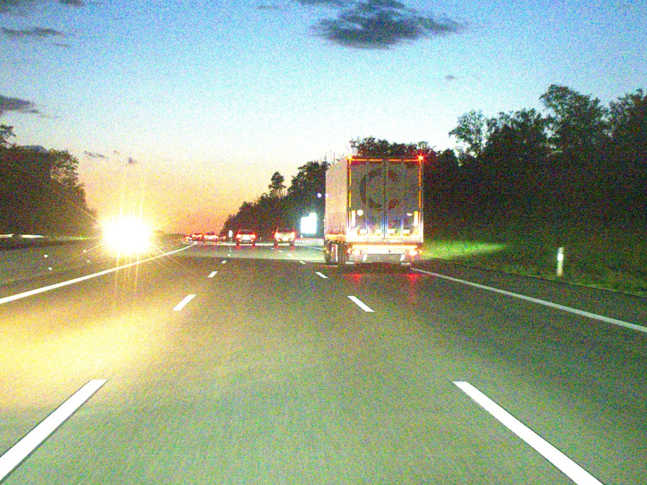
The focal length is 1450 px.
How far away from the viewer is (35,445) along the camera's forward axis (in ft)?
32.7

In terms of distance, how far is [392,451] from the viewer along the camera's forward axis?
394 inches

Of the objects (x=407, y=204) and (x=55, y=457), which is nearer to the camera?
(x=55, y=457)

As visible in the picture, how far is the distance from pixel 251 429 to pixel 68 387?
10.9ft

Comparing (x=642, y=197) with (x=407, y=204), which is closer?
(x=407, y=204)

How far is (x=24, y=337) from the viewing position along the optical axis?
64.8 feet

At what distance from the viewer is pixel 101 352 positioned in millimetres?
17414

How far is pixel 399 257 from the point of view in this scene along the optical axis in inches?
1894

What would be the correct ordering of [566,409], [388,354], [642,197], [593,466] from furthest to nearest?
[642,197], [388,354], [566,409], [593,466]

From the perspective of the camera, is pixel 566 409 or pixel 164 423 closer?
pixel 164 423

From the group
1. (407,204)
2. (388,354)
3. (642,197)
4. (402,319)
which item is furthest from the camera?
(642,197)

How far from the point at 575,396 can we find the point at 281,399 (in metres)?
2.75

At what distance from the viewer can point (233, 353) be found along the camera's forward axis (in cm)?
1754

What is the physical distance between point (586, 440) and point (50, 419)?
4151mm

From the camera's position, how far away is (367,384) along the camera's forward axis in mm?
14272

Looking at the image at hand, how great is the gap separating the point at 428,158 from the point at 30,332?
28842 mm

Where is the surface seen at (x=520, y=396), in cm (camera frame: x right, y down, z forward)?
(182, 141, 1337)

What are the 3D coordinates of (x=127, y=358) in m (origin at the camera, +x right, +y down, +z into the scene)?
(-2.26, 1.33, 16.71)

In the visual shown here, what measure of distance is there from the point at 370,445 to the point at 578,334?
11465mm

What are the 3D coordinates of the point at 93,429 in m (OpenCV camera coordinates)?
(-1.74, 1.41, 10.88)

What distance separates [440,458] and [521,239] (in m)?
69.1

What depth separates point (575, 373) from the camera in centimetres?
1565

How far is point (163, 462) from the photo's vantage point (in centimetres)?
941
